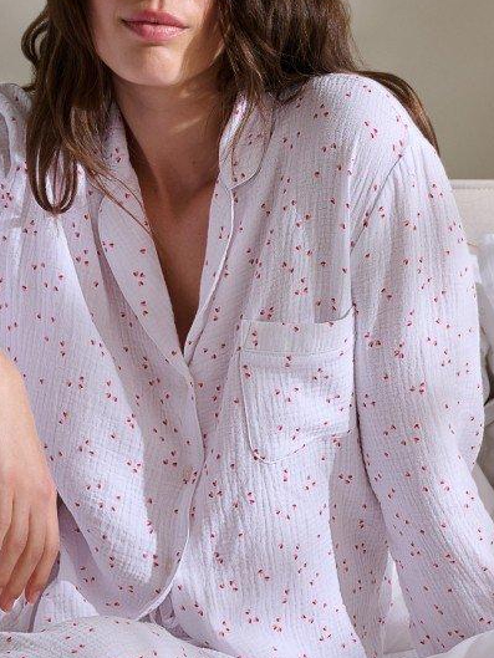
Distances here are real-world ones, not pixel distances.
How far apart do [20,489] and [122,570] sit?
0.21 m

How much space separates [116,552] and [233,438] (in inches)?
6.1

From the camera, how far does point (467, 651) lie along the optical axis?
3.57ft

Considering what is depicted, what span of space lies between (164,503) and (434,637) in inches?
11.5

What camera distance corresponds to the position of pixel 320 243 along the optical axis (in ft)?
4.35

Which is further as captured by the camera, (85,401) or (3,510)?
(85,401)

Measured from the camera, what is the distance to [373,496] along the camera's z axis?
1.36m

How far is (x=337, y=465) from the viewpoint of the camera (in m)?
1.35

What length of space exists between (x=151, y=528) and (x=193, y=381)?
0.49 feet

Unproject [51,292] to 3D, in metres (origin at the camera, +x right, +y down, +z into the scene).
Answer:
(-0.19, -0.04, 1.36)

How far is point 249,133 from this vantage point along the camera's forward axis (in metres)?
1.36

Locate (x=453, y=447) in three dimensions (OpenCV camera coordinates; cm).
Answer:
(19, 11, 130)

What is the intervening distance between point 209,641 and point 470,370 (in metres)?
0.36

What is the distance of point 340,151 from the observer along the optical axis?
1.32 metres

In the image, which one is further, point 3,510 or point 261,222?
point 261,222

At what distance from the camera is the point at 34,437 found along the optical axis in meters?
1.16

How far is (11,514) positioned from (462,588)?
1.44 ft

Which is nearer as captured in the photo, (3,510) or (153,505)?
(3,510)

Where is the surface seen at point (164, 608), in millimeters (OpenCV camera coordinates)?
(-79, 273, 1320)

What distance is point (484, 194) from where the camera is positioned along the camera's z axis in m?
1.89

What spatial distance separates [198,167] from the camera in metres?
1.42
